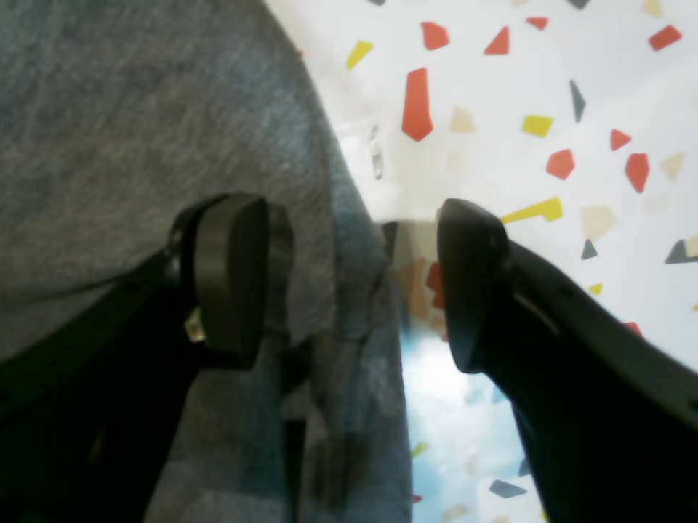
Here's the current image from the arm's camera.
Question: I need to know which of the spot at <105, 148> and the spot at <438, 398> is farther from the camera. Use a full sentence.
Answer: Comparing the spot at <105, 148> with the spot at <438, 398>, the object at greater depth is the spot at <438, 398>.

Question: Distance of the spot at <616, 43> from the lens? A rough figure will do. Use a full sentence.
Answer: From where the picture was taken, the spot at <616, 43> is about 0.12 m away.

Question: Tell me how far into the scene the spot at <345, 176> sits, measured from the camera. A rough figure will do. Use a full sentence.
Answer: Relative to the camera, the spot at <345, 176> sits at a depth of 0.12 m.

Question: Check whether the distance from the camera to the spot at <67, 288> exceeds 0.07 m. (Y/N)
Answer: Y

